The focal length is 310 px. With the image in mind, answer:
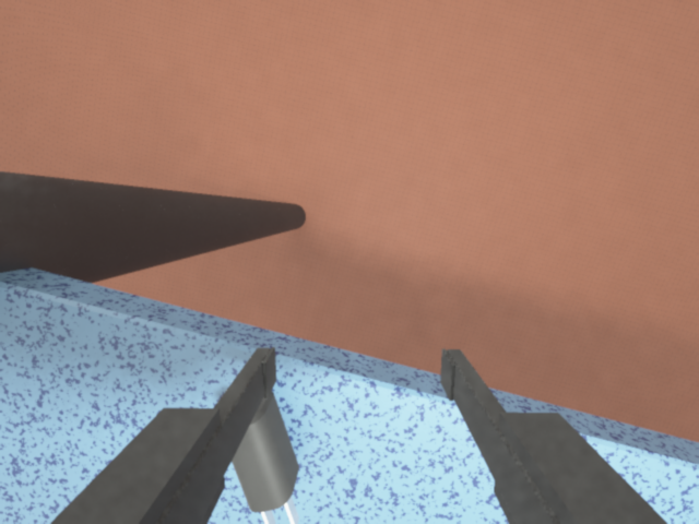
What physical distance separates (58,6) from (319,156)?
3.217 feet

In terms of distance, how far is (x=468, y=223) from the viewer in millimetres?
1078

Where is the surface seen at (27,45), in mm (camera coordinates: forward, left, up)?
(1048, 1081, 729)

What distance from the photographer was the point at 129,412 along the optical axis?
17.5 cm

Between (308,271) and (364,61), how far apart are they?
2.364 ft

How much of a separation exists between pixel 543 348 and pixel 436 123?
88.7 centimetres

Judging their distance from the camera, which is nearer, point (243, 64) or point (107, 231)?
point (107, 231)

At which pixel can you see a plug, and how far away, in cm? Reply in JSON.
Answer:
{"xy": [268, 463], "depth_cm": 14.4}

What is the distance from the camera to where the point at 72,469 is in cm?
18.2

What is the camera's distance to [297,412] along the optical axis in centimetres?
17.0

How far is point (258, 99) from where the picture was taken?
1044mm

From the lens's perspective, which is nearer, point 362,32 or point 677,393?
point 362,32

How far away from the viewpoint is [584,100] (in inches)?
39.40

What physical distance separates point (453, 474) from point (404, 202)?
970 mm

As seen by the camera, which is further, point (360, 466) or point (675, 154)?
point (675, 154)

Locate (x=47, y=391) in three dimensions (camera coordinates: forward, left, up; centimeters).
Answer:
(17.5, 16.9, -7.2)

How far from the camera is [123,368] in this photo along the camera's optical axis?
17.0cm

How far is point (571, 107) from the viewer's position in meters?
1.00
